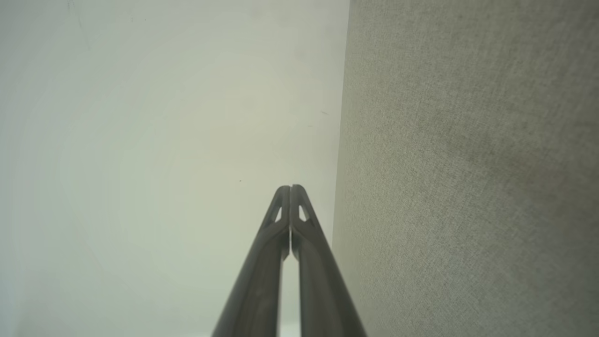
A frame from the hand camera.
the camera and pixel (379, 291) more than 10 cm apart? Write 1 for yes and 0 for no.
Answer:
1
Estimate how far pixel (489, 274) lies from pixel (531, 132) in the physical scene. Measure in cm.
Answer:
~8.3 cm
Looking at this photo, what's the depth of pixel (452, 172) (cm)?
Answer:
~15.4 cm
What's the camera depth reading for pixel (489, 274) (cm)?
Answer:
~13.2 cm
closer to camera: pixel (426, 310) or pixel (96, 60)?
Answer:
pixel (426, 310)
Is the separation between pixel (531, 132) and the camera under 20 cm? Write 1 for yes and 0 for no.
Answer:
1
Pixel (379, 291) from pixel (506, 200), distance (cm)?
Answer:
~20.3 cm
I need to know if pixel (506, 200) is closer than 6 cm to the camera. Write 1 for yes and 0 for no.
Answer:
0
